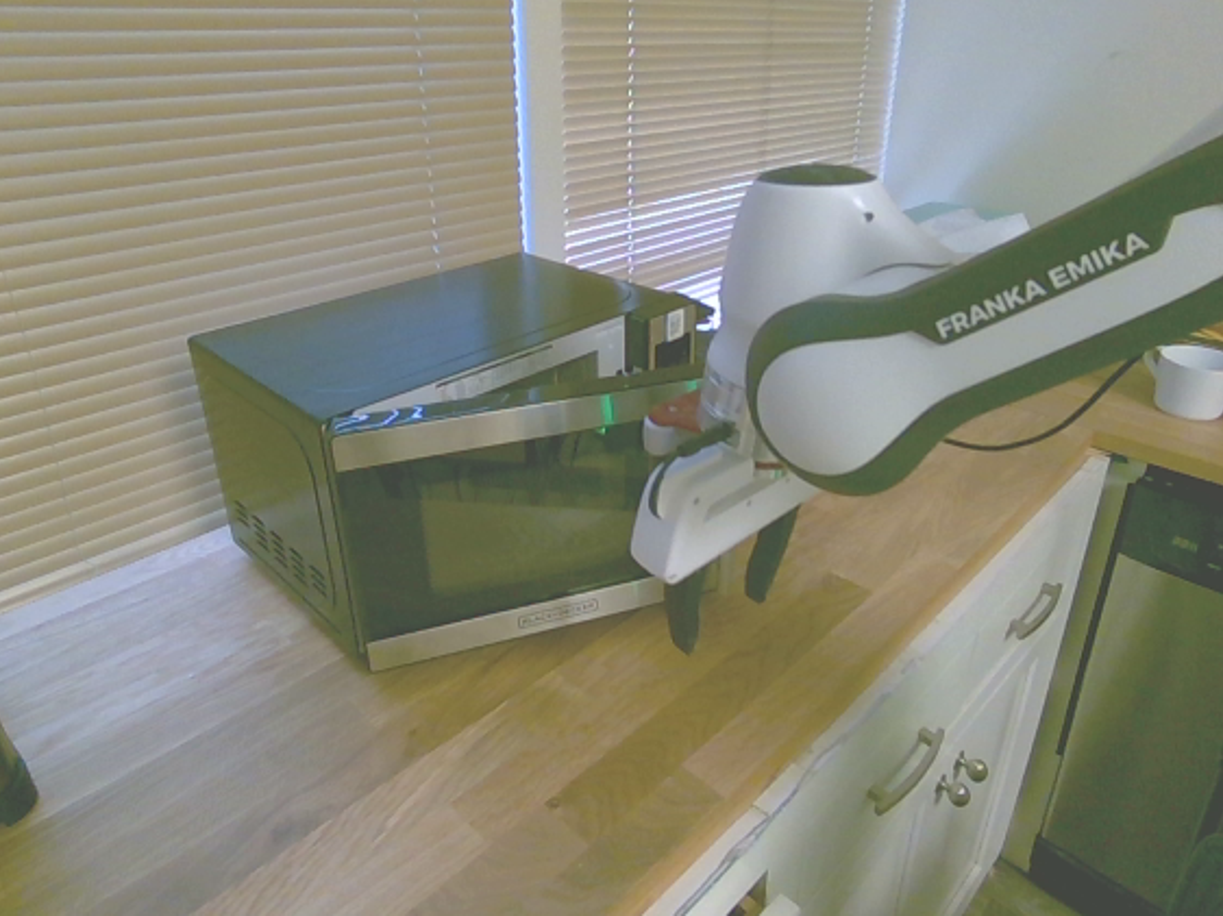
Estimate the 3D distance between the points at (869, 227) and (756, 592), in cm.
33.0
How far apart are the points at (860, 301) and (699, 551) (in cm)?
22.4
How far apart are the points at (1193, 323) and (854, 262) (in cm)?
18.8
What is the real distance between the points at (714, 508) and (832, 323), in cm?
19.6
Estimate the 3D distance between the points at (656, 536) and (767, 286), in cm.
16.8
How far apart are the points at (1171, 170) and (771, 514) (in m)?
0.353
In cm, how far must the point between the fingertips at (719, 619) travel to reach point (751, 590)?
4.0
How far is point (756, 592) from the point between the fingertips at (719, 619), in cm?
4.1
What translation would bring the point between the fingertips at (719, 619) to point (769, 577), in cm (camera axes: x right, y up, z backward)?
4.0, 3.1, -0.6
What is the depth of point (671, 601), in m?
0.621
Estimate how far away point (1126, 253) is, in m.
0.324
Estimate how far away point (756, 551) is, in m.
0.679
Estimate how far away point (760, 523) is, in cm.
60.8
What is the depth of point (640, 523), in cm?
55.1
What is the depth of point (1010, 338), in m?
0.354
